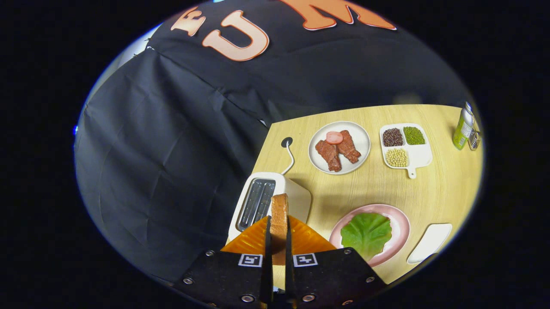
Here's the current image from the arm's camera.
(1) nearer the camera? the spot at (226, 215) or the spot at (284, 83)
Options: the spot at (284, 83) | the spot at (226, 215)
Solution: the spot at (284, 83)
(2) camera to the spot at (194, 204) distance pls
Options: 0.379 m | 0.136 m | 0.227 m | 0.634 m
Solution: 0.634 m
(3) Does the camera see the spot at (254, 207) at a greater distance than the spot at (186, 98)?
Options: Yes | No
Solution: No
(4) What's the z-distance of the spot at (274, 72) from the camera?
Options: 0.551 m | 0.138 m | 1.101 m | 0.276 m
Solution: 0.551 m
